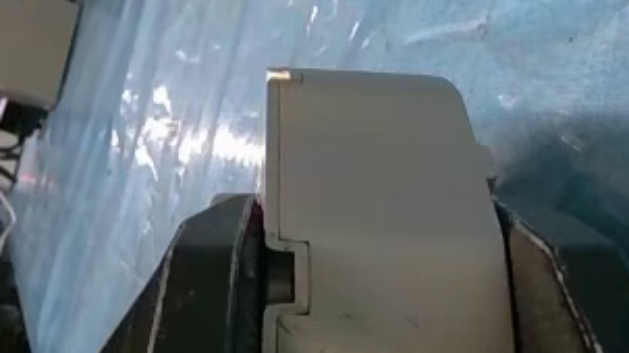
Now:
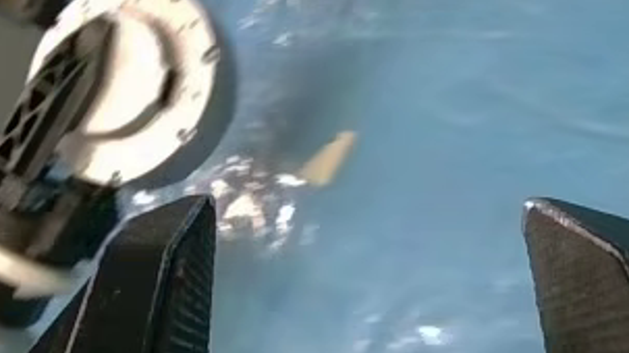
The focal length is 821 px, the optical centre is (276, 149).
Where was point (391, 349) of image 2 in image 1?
hidden
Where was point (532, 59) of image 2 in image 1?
out of view
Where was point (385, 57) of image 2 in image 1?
out of view
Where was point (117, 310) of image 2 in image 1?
on the gripper
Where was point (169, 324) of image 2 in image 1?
on the gripper
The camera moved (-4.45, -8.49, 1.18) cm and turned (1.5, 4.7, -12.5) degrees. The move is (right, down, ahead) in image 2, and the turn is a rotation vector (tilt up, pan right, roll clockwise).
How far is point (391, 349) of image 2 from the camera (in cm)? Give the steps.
Same point in image 1: hidden, so can't triangulate
Depth ≈ 26.1 cm
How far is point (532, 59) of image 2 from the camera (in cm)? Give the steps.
Same point in image 1: out of view, so can't triangulate
Depth ≈ 26.5 cm
